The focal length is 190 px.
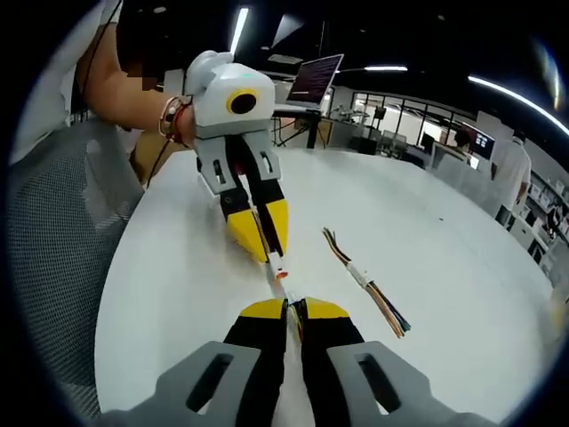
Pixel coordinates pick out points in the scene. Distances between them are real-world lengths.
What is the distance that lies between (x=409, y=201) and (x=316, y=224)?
0.960 ft

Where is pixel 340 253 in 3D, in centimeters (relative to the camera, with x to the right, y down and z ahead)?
(5.7, 4.4, 21.2)

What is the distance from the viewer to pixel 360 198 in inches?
14.03

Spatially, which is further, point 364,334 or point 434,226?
point 434,226

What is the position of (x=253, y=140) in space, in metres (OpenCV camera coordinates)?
(-0.037, -0.074, 0.172)

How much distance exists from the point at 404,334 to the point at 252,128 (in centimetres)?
23.8

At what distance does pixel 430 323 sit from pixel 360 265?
110 mm

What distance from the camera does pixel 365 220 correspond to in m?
0.29

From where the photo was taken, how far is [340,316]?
0.08 meters

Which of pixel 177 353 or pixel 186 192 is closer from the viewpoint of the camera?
pixel 177 353

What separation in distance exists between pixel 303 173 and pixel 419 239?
0.937 ft

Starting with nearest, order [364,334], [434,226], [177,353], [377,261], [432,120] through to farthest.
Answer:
[177,353] < [364,334] < [377,261] < [434,226] < [432,120]

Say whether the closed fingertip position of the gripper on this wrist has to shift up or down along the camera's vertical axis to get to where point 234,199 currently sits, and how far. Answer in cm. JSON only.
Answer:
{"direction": "up", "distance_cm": 6.9}

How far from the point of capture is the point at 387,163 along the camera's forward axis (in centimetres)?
73.6

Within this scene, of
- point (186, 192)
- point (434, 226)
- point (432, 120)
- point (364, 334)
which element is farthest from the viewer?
point (432, 120)

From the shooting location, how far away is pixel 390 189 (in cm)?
43.9

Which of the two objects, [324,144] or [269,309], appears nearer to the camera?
[269,309]

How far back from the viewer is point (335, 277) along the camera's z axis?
18.1cm

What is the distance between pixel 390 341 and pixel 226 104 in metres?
0.23

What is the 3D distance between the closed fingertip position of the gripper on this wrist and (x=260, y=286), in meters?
0.05

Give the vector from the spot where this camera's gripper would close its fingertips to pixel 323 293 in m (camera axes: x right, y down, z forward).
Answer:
(0.019, 0.017, 0.036)

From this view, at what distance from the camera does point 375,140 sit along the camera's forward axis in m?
4.10

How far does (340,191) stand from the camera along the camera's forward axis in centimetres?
37.1

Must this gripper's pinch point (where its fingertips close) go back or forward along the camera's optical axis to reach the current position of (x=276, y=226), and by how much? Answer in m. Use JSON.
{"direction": "forward", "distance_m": 0.035}

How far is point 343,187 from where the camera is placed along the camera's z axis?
1.299ft

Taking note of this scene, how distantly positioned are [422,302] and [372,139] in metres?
5.00

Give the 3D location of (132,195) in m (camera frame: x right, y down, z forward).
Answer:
(-0.271, -0.035, 0.233)
